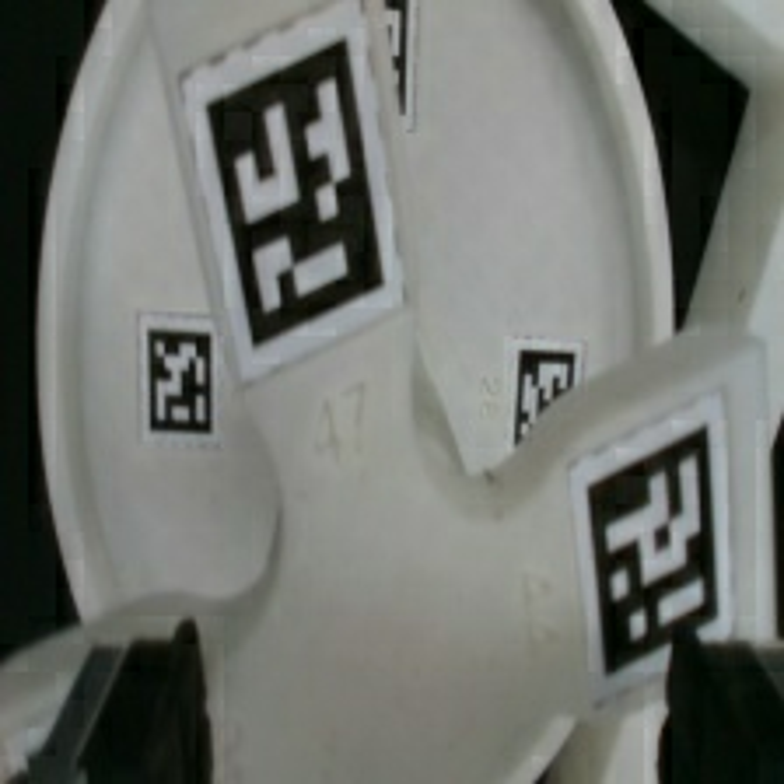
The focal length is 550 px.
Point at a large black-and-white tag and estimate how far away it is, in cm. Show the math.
Position in the image: (292, 169)
Endpoints: (209, 204), (382, 176)
Span in the image = √((382 - 209)² + (204 - 176)²) = 175 px
True span ≈ 2.4 cm
Depth = focal length × true span / span in the image = 550 × 2.4 / 175 = 7.5 cm
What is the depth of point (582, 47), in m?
0.18
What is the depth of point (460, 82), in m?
0.18
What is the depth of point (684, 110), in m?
0.19
